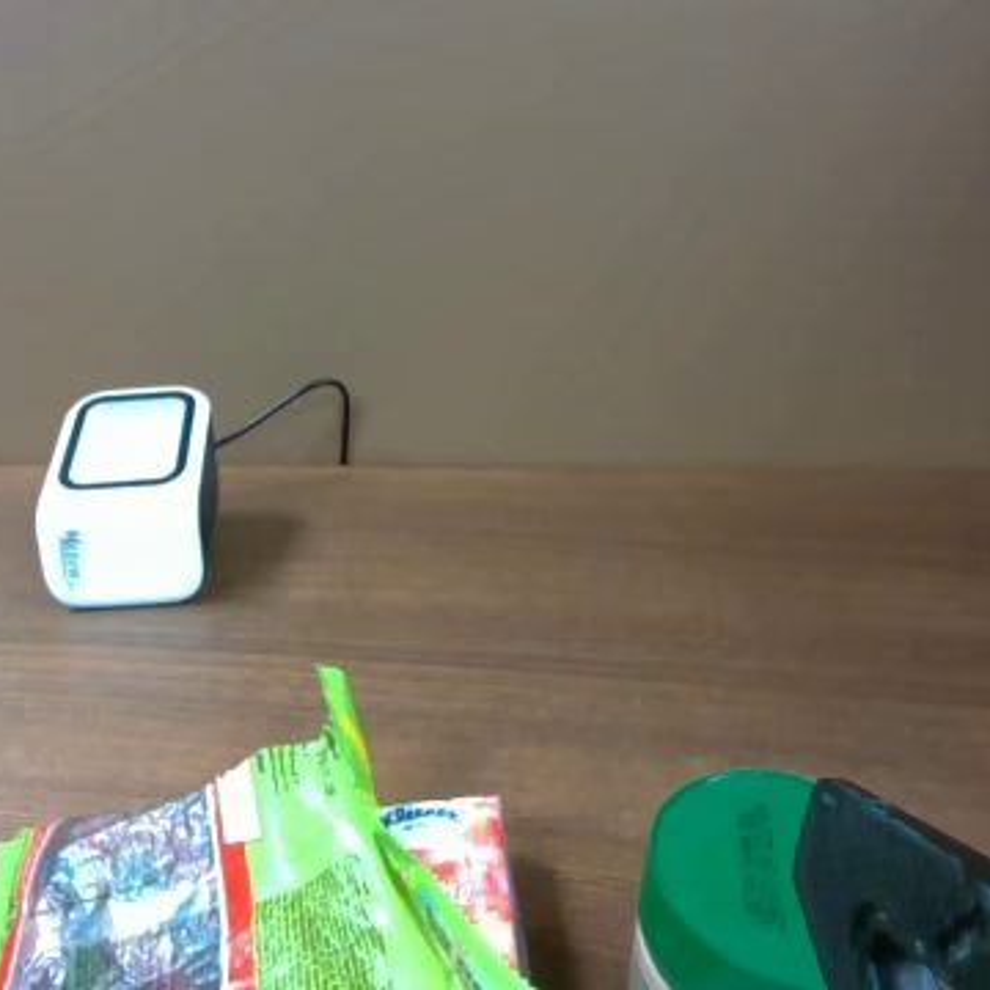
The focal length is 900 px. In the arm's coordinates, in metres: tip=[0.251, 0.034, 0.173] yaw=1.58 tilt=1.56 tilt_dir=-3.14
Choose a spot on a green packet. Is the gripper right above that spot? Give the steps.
Green packet: at (246, 889)
Where the gripper would land: below the image
Error right in the image ≈ -0.047 m
Error up in the image ≈ 0.121 m
Image right, in the arm's axes = (cos(yaw), sin(yaw)) = (cos(1.58), sin(1.58)) = (-0.009, 1.000)
Image up, in the arm's axes = (-sin(yaw), cos(yaw)) = (-1.000, -0.009)
Move = error right × image right + error up × image up = -0.047 × (-0.009, 1.000) + 0.121 × (-1.000, -0.009) = (-0.121, -0.048) m
Target = tip + move = (0.251, 0.034) + (-0.121, -0.048) = (0.130, -0.014) m
Distance to move = √((-0.121)² + (-0.048)²) = 0.130 m
Lined up (within 0.02 m)? 0.130 ≥ 0.02, so no
